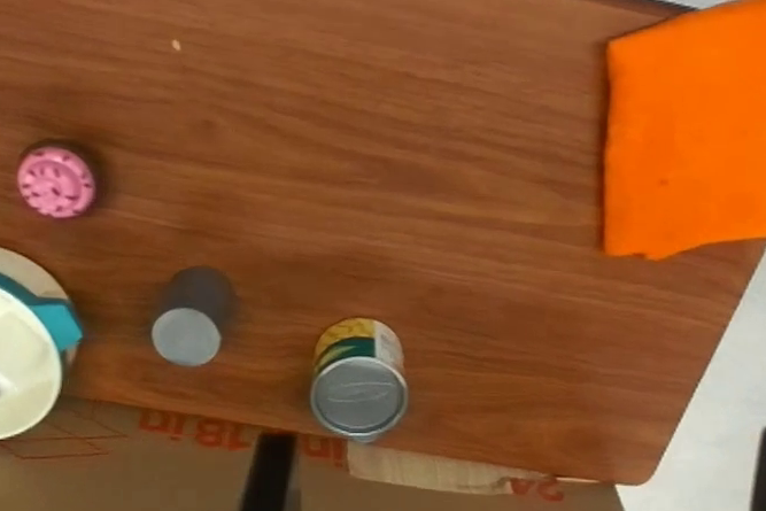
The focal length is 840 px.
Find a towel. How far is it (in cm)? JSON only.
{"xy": [730, 123], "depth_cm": 52.7}
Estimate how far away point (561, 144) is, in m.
0.545
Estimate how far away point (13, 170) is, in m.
0.549
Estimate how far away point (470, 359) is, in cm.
62.6
